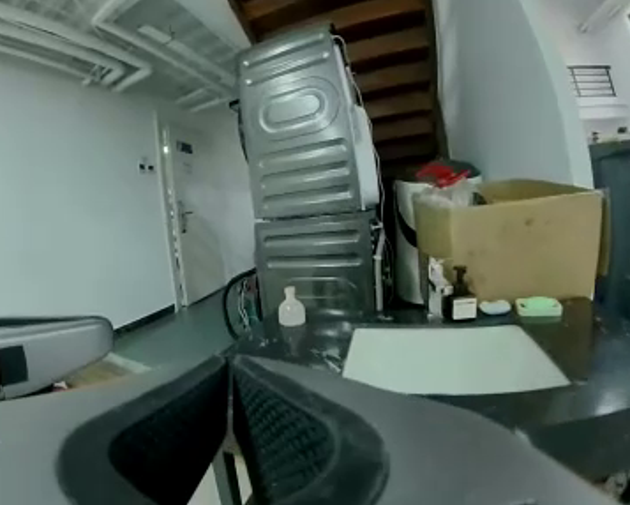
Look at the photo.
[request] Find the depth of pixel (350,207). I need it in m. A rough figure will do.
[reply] Around 1.08 metres
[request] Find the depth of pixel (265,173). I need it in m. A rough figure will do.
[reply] Around 1.12 metres
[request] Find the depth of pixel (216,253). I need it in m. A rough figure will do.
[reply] Around 3.18 metres
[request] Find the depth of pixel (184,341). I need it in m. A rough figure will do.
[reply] Around 1.92 metres
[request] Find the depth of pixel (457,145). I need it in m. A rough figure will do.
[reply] Around 2.19 metres
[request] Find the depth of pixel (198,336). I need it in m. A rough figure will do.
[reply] Around 2.03 metres
